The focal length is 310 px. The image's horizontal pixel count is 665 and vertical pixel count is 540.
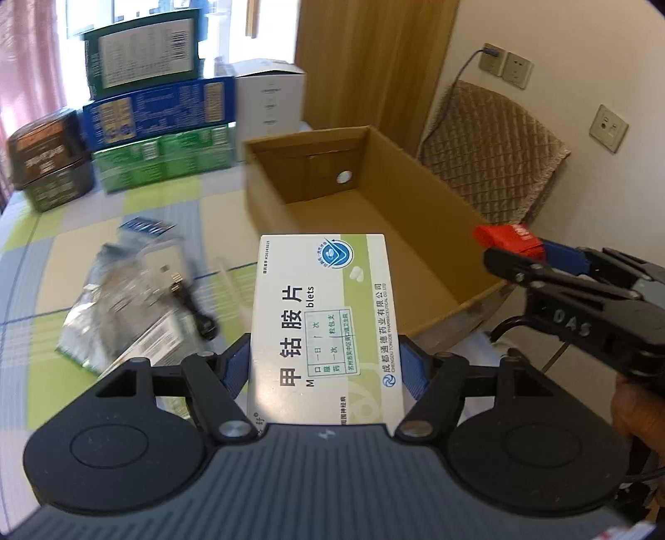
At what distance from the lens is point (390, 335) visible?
131mm

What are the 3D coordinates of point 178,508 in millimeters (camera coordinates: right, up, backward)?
(-25, -40, -35)

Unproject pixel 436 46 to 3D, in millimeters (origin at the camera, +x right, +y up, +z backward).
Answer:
(327, 654, -712)

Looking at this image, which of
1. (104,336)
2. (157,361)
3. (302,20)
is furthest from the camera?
(302,20)

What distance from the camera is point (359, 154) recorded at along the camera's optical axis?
48.8 centimetres

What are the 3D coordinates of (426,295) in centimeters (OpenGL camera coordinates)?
(13.7, -4.0, -40.7)

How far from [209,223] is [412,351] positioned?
407 millimetres

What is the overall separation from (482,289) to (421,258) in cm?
11.7

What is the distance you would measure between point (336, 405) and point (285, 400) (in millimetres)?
21

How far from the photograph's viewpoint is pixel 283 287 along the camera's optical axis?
0.461 feet

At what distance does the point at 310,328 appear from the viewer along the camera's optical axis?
0.13 metres

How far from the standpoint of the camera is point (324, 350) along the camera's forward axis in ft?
0.42

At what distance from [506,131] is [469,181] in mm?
181

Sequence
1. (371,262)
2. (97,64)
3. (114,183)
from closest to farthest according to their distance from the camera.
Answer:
(371,262), (97,64), (114,183)

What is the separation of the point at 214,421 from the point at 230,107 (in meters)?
0.52

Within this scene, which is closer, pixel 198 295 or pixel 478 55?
pixel 198 295

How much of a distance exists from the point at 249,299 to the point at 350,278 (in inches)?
9.93

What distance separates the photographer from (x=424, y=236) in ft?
1.40

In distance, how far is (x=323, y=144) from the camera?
439 millimetres

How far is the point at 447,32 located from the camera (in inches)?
26.86

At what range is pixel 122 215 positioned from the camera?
0.44m

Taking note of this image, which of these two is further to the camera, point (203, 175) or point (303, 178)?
point (203, 175)

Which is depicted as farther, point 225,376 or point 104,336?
point 104,336
